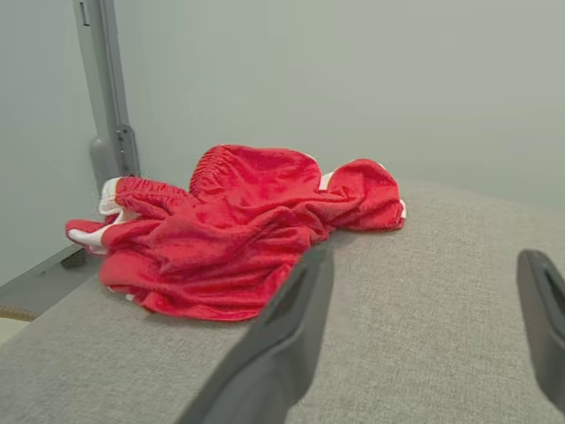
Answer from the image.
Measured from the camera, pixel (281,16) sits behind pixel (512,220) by 40 centimeters.
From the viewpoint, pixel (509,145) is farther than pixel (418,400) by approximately 49 centimeters.
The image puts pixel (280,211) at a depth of 32 centimeters.
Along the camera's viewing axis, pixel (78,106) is 89 centimeters out.
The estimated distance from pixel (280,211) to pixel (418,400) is 15 centimeters.
